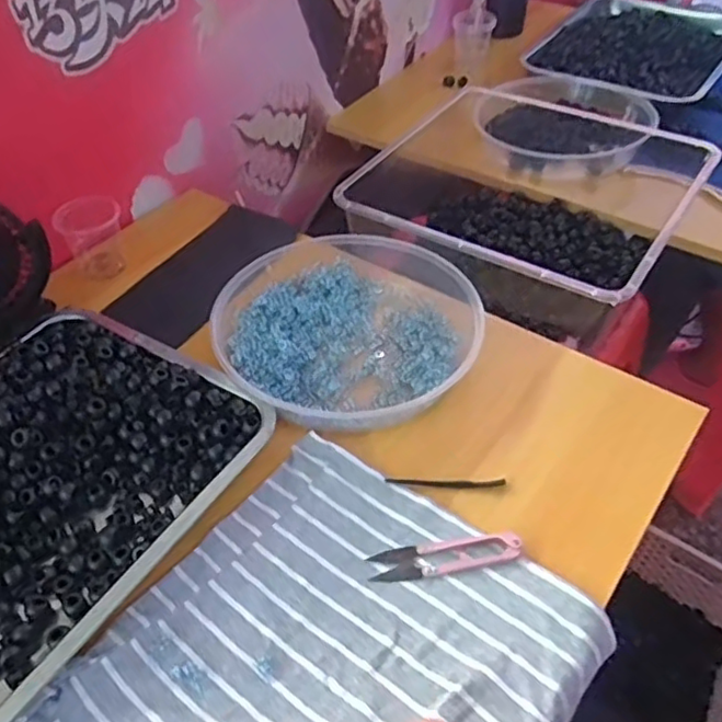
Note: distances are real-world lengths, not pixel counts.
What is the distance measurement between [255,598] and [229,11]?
0.627m

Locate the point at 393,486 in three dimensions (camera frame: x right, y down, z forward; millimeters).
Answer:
(24, 93, 501)

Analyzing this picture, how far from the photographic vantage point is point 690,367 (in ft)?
4.030

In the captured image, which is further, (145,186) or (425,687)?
(145,186)

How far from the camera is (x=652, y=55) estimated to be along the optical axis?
1051 mm

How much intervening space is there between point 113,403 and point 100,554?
0.115 metres

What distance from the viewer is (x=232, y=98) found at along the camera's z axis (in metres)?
0.817

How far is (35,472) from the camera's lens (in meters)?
0.481

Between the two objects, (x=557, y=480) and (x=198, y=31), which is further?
(x=198, y=31)

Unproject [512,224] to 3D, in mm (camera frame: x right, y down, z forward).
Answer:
(176, -160, 811)

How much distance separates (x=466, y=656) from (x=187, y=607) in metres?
0.179

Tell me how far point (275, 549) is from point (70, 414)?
18.8 centimetres

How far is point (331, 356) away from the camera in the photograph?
1.931ft

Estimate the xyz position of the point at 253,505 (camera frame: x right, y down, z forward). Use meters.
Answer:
(-0.078, 0.105, 0.491)

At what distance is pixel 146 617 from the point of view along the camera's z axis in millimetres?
430

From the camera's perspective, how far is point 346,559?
462mm

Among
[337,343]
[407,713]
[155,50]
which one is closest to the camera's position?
[407,713]

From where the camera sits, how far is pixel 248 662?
413 mm

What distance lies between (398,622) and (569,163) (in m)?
0.643

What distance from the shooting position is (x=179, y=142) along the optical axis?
77.7 centimetres

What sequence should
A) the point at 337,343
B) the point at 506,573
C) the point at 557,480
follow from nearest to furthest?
the point at 506,573 → the point at 557,480 → the point at 337,343

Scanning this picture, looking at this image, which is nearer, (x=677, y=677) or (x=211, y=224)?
(x=211, y=224)

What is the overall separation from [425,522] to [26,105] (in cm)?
50.4
